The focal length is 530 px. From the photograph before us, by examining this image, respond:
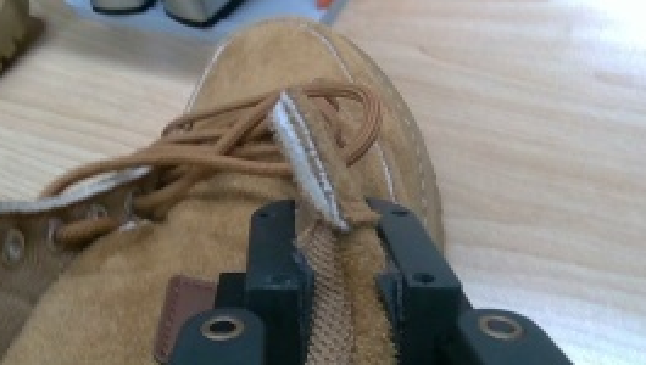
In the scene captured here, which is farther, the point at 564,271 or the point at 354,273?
the point at 564,271

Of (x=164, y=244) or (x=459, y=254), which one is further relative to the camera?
(x=459, y=254)

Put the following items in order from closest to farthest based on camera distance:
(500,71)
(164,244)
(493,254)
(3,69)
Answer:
(164,244) < (493,254) < (500,71) < (3,69)

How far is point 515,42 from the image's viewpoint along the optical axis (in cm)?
29.7

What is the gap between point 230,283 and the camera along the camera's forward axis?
0.290 ft

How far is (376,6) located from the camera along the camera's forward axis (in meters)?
0.34

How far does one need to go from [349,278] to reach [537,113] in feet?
0.69

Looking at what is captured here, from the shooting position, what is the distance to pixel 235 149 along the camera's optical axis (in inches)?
6.57

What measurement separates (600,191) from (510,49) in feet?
0.32

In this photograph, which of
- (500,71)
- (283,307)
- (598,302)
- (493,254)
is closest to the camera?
(283,307)

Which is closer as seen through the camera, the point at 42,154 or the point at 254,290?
the point at 254,290

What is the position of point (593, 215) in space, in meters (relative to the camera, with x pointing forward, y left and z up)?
(0.231, -0.114, -0.014)

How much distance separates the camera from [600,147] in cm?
24.9

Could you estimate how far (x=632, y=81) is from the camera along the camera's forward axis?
0.27 metres

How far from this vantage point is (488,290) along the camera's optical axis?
0.727ft

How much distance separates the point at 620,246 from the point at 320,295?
18.2 centimetres

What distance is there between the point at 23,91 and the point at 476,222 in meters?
0.34

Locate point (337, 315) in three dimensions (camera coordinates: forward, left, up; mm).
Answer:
(82, -2, -21)

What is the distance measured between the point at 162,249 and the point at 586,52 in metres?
0.24

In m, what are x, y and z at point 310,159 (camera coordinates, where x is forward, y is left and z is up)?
(0.103, 0.003, 0.004)

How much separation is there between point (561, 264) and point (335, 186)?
160mm

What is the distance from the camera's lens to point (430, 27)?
318 millimetres

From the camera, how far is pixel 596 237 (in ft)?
0.74
